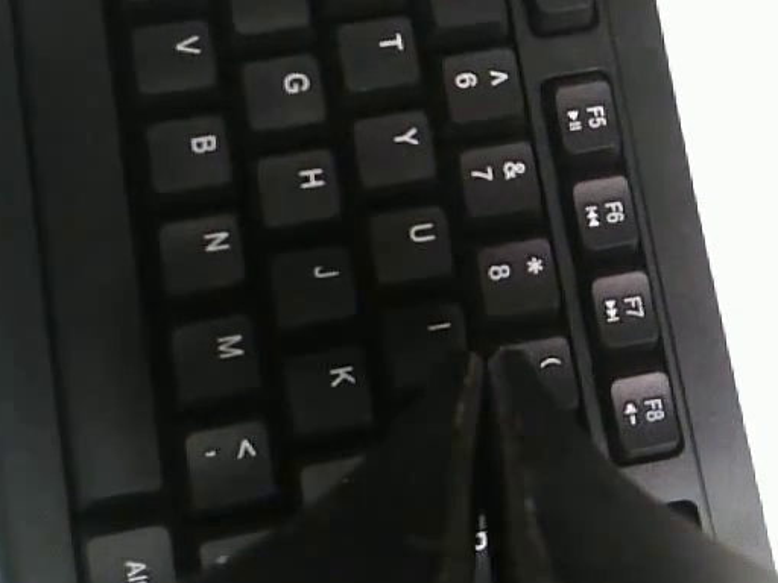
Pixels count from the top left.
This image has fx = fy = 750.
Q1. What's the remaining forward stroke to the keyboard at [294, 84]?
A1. 4.4 centimetres.

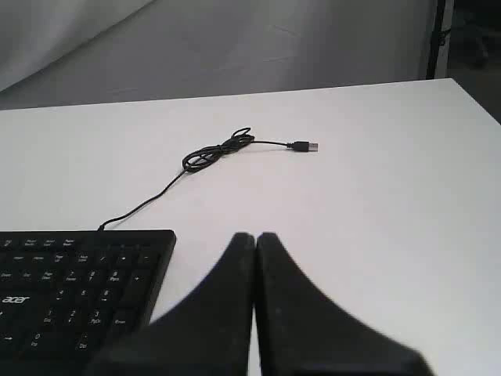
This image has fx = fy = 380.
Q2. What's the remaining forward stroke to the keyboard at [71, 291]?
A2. 14.8 centimetres.

